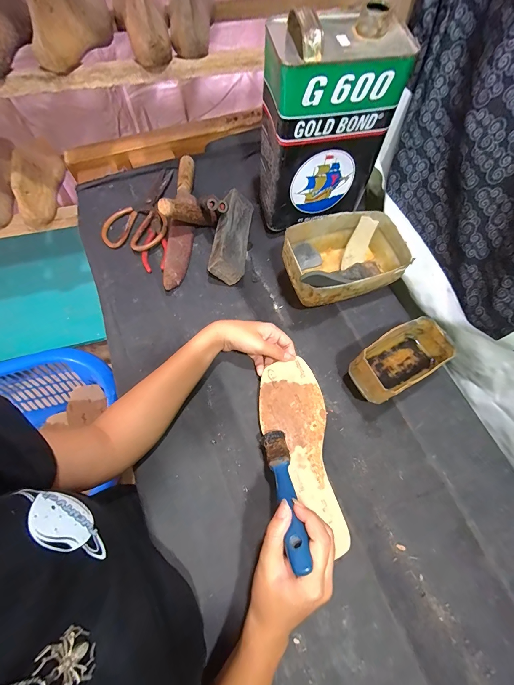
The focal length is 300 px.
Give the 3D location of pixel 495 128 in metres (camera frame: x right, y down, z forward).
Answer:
(0.360, -0.319, 0.466)

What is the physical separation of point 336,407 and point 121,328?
353 mm

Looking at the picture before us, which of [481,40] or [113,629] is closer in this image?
[113,629]

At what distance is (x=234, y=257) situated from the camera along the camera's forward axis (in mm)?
482

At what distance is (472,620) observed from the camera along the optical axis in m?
0.333

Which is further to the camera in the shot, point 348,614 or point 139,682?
point 348,614

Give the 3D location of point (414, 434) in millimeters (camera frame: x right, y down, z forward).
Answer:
(223, 131, 409)

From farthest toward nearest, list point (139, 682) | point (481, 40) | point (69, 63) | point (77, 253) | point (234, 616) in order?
point (77, 253), point (481, 40), point (69, 63), point (234, 616), point (139, 682)

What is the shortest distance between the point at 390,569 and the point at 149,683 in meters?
0.297

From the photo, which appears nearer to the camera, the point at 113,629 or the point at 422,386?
the point at 113,629

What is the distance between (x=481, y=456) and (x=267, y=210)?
0.501m

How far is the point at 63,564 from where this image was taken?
0.184 metres

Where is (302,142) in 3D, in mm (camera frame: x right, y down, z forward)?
(62, -267, 418)

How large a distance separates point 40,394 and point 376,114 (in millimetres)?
903

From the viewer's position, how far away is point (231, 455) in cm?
38.8

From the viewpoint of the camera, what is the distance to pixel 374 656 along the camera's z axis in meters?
0.295

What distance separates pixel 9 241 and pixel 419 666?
1.180 meters

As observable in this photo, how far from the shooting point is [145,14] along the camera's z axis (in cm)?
39.3

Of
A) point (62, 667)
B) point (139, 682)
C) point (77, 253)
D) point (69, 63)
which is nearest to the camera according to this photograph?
point (62, 667)

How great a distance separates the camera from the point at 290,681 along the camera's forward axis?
0.287m

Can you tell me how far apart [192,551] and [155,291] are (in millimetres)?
377

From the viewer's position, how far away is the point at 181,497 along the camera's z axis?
358 mm

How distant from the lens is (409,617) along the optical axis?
1.070 feet
